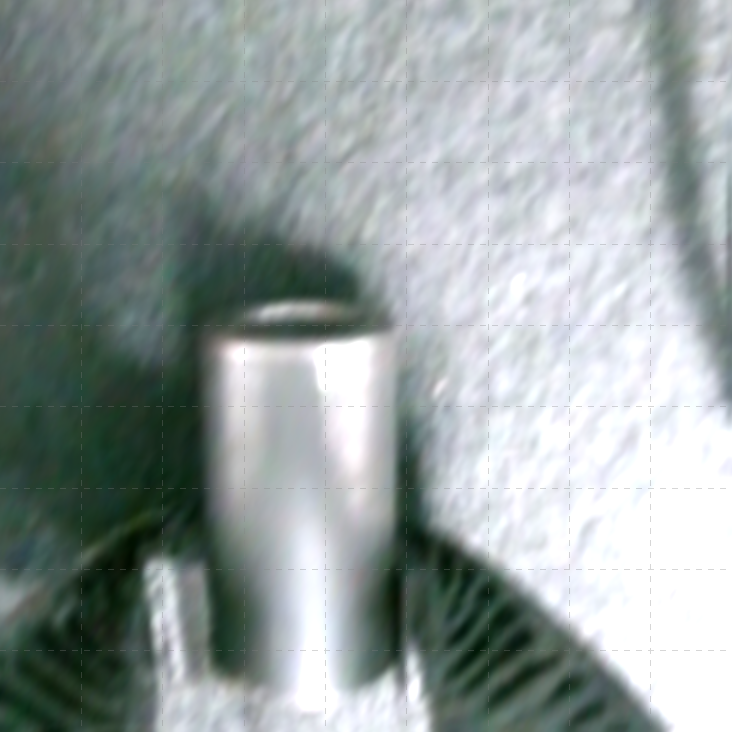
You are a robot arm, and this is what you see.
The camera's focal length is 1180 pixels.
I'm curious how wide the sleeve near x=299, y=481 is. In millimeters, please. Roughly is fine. 18 millimetres
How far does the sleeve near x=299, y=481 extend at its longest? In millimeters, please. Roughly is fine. 38 millimetres
